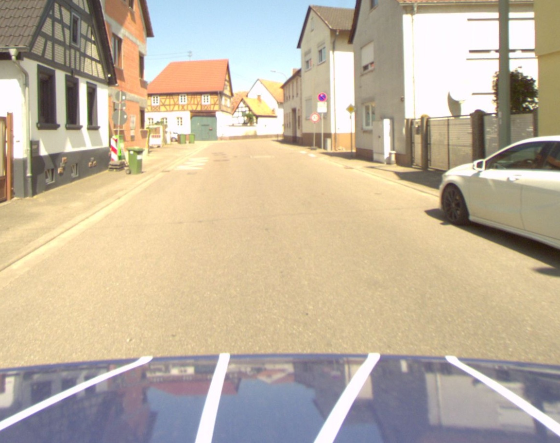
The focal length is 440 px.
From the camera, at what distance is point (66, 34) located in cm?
1108

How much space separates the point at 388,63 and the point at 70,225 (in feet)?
46.4

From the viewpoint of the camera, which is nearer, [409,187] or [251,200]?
[251,200]

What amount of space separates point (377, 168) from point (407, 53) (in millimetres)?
4296

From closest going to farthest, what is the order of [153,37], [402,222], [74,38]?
1. [402,222]
2. [74,38]
3. [153,37]

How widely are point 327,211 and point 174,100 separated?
5174cm

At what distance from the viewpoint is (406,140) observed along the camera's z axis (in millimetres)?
16442

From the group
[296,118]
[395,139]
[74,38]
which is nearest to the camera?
[74,38]

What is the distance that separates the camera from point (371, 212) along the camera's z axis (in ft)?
28.8

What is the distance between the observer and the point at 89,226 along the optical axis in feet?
25.6

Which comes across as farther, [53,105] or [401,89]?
[401,89]

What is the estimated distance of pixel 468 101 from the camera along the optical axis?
52.6 ft

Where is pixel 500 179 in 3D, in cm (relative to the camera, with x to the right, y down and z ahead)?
(293, -62, 644)

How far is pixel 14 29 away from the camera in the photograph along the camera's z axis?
8.53 m

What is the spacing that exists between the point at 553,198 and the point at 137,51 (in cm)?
2043

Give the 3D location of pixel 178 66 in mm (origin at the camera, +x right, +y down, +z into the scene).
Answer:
(-14262, -21293, 57624)

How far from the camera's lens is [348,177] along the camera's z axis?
14.4m

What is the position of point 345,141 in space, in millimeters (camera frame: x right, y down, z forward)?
(4072, -5206, 28970)

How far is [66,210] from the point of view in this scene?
29.9 feet

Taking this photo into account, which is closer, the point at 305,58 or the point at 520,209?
the point at 520,209

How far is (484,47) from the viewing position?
1611cm

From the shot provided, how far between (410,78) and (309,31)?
18.6 metres

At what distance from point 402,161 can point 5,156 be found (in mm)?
13300
